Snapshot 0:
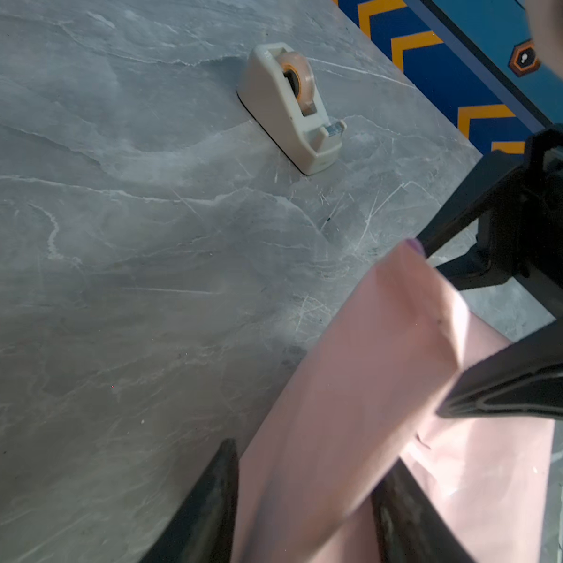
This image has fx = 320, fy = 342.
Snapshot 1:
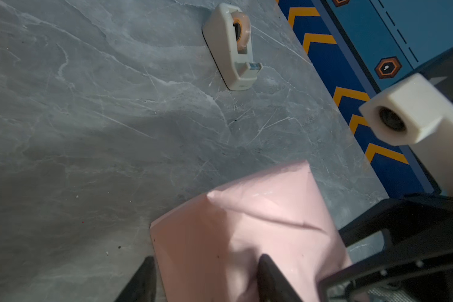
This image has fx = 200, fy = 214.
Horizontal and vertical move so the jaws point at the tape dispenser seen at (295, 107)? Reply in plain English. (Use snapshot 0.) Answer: Lining up the fingers on the tape dispenser seen at (295, 107) means moving them 0.006 m left and 0.087 m up.
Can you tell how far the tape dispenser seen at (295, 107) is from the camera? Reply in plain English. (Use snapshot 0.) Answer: The camera is separated from the tape dispenser seen at (295, 107) by 0.304 m.
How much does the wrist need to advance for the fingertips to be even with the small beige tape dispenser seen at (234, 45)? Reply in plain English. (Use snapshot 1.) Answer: Counting only the direction the gripper points, the small beige tape dispenser seen at (234, 45) is ahead of the jaw tips by 0.278 m.
